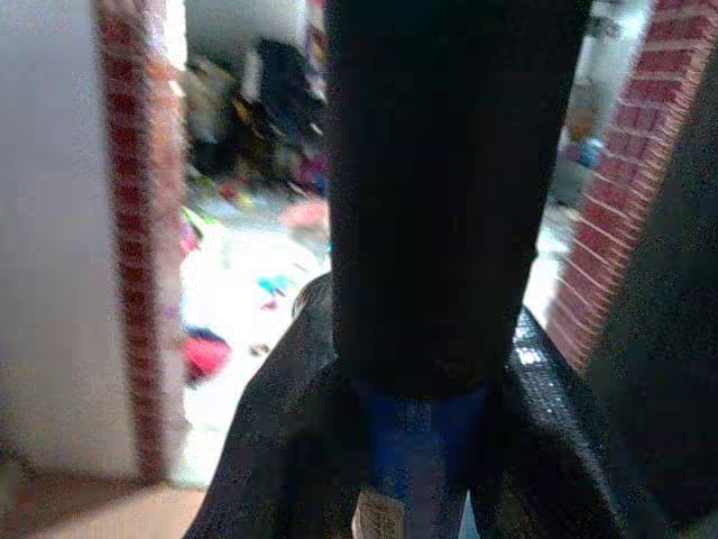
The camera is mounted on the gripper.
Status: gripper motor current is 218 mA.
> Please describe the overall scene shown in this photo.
The photo looks through an opening edged with red brick toward a bright, cluttered area with colorful items scattered on the ground. A large dark vertical object fills much of the center foreground and blocks part of the view. The image is blurry, so many of the items beyond the opening cannot be identified.
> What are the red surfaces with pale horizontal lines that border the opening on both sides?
They appear to be brick door surrounds with pale mortar lines.
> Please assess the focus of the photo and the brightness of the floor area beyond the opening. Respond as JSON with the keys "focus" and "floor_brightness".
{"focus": "blurry", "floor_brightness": "overexposed"}
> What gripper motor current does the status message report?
218 mA
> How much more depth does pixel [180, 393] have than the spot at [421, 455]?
99.7 cm.
